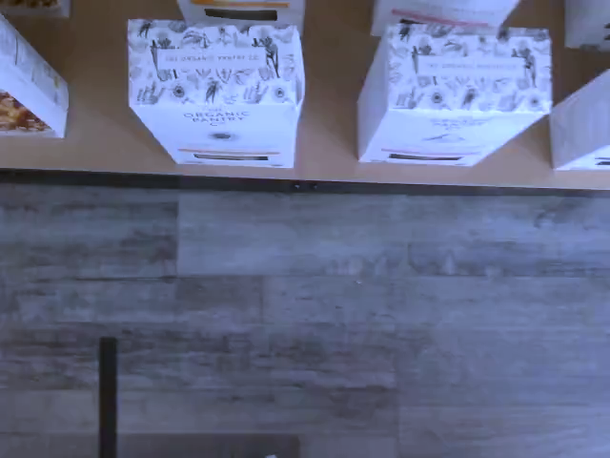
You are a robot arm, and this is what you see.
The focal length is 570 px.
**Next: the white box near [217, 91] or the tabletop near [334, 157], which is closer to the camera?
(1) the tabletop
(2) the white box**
(2) the white box

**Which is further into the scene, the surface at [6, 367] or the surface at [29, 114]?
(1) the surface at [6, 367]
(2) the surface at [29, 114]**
(1) the surface at [6, 367]

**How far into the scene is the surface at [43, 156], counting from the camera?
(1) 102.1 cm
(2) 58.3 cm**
(2) 58.3 cm

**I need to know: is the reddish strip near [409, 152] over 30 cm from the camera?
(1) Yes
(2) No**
(1) Yes

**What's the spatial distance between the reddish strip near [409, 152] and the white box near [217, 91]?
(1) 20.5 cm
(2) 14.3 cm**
(1) 20.5 cm

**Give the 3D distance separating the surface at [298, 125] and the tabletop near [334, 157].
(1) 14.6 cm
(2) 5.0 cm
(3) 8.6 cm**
(2) 5.0 cm

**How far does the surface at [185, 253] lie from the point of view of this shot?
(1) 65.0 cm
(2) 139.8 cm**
(1) 65.0 cm

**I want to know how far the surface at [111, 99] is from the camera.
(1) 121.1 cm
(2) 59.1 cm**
(2) 59.1 cm

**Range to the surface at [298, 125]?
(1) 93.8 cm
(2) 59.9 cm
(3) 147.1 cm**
(2) 59.9 cm

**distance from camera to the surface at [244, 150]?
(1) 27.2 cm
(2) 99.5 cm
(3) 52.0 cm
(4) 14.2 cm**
(3) 52.0 cm

